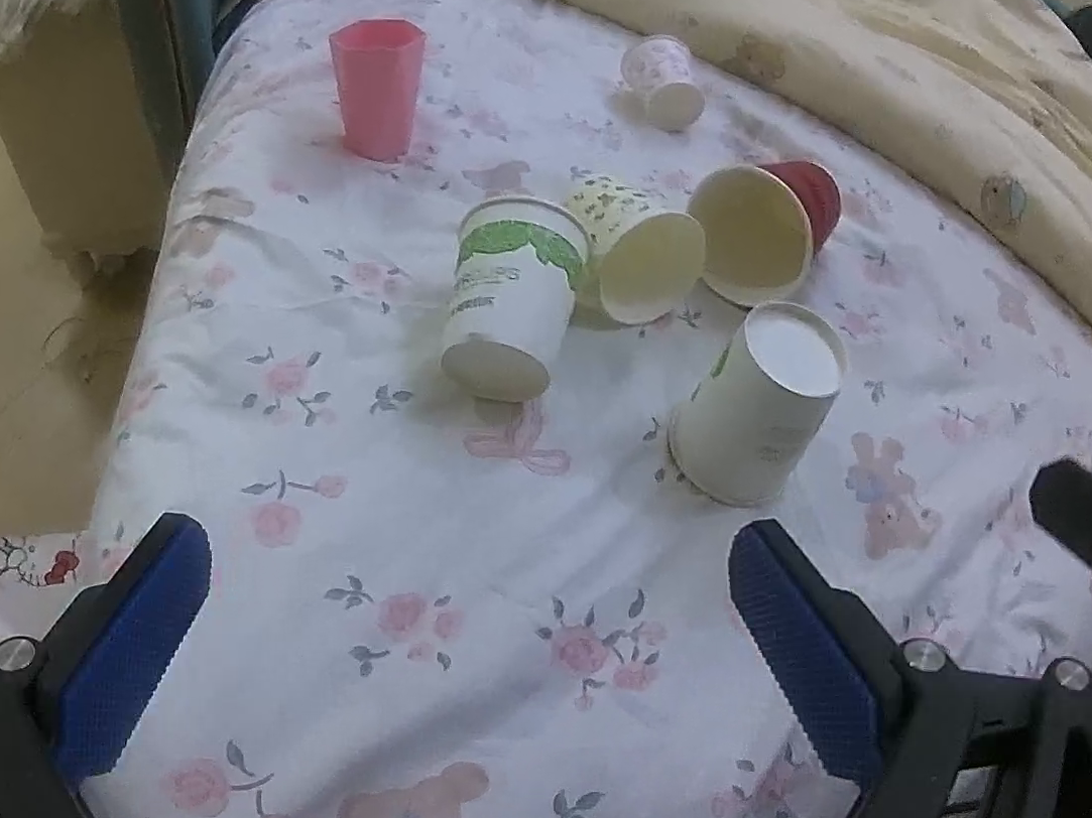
Q1. Pick the pink cup at (x=378, y=85) as your reference: is the small patterned cup at (x=661, y=81) to the left or to the right in the frame? Format: JSON
A1. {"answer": "right"}

Q2. Does sliding the small patterned cup at (x=661, y=81) across to the yellow-dotted cup at (x=634, y=264) bring it closer to the camera or take it farther from the camera? Format: JSON
A2. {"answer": "closer"}

Q3. with the pink cup at (x=378, y=85) as reference, is the red ribbed cup at (x=766, y=229) up or down in the image
Format: JSON
A3. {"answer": "down"}

Q4. Given a maximum jaw aperture of 1 in, is the green-banded white cup at (x=510, y=310) too wide to be grasped between the jaws? Format: JSON
A4. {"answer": true}

Q5. To end up at the red ribbed cup at (x=766, y=229), should the green-banded white cup at (x=510, y=310) be nudged left or right? Format: JSON
A5. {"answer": "right"}

Q6. Relative to the yellow-dotted cup at (x=634, y=264), how far left/right, up/down and forward/back is the red ribbed cup at (x=766, y=229), using the camera's directions? (in inches) Use signs: + is right and up and forward. Format: JSON
A6. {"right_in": 3.4, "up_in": 1.0, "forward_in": 0.4}

Q7. The pink cup at (x=378, y=85) is the target. Does the green-banded white cup at (x=510, y=310) need to go farther from the camera or closer to it to reach it? Answer with one word. Format: JSON
A7. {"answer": "farther"}

Q8. Assuming the green-banded white cup at (x=510, y=310) stays put, should the pink cup at (x=378, y=85) be carried down or up in the picture to reach it? Format: JSON
A8. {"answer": "down"}

